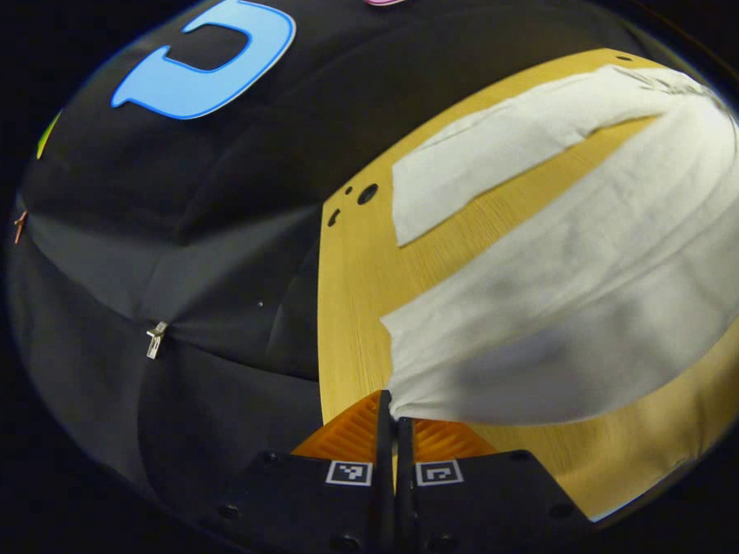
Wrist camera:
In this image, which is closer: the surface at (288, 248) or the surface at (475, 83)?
It looks like the surface at (475, 83) is nearer.
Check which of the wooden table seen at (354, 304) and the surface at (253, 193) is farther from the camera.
The surface at (253, 193) is further.
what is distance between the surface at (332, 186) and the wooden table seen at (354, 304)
Around 15.2 in, point to point.
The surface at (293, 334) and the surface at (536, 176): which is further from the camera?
My answer is the surface at (293, 334).
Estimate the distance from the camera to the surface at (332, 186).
Approximately 24.1 in.
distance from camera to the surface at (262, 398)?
Approximately 22.4 in.
